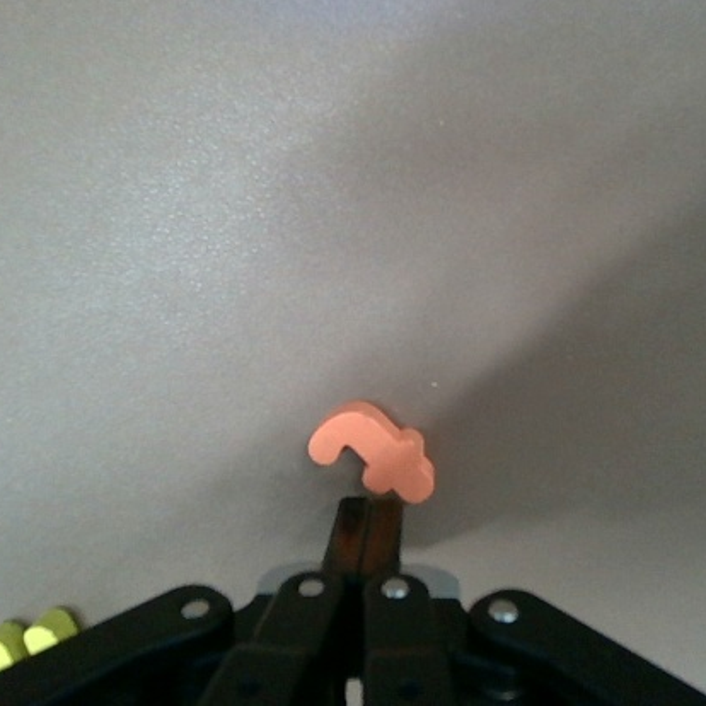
How far is the small orange hooked letter from the end of the gripper fingers (inches)?
0.9
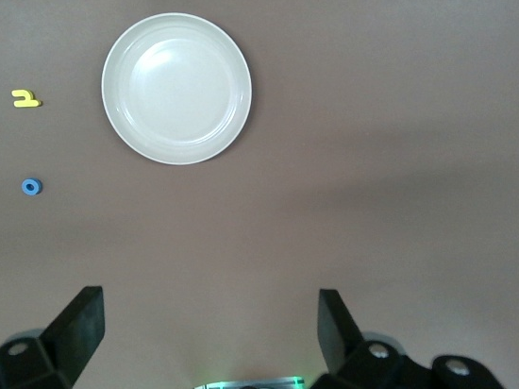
How far is the beige plate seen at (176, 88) from the end of the gripper fingers (inches)?
15.1
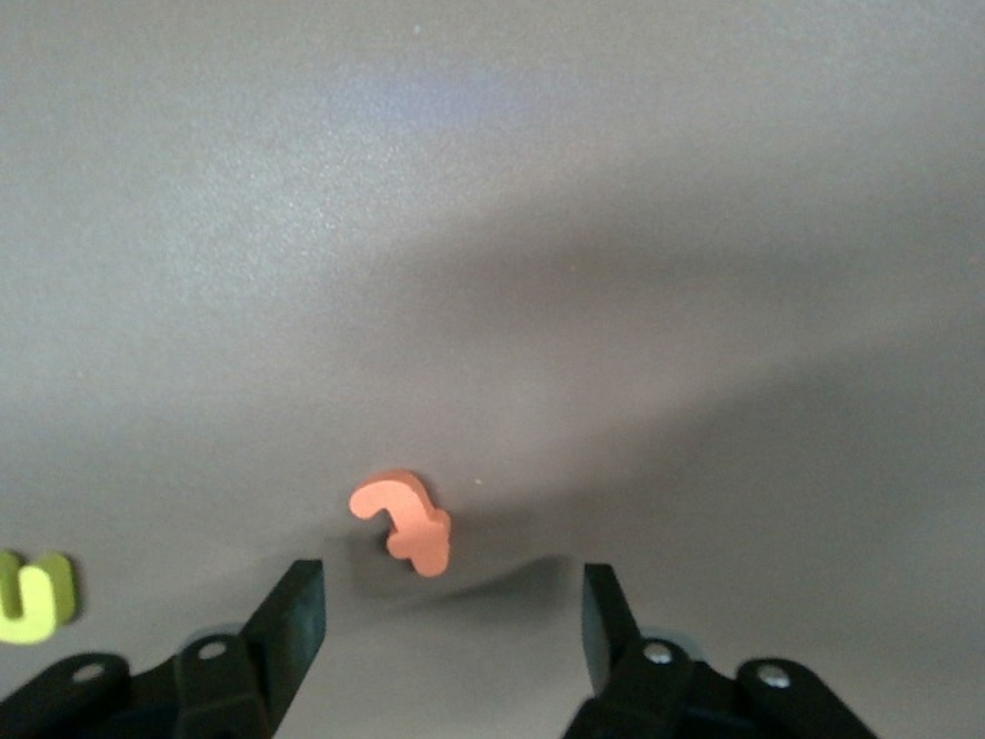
How far is the orange hooked letter from the end of the gripper fingers (inches)?
1.0
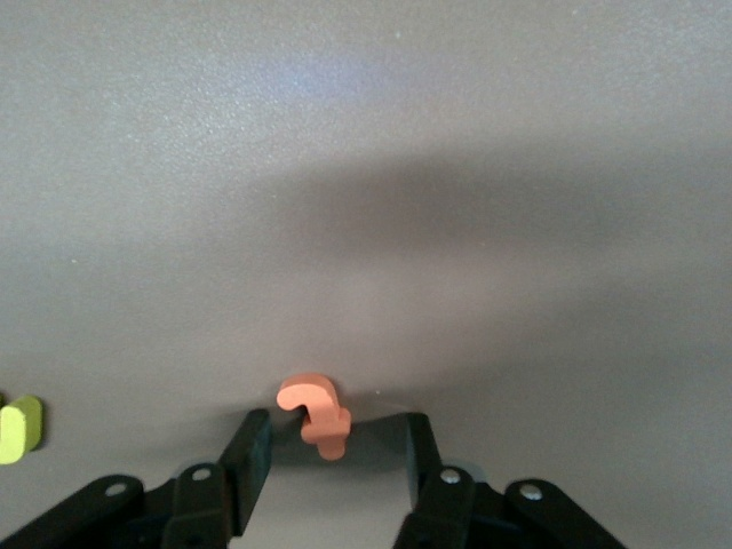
How far is the orange hooked letter seen at (318, 413) from the end of the gripper fingers (inches)?
0.9
